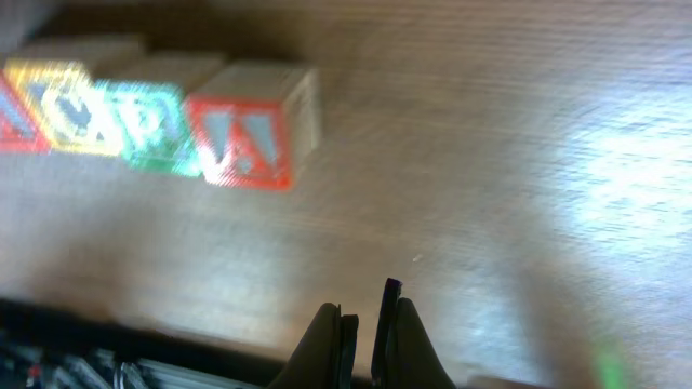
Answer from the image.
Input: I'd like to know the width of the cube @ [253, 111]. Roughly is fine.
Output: ~4 cm.
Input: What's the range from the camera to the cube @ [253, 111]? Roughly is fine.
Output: ~10 cm.
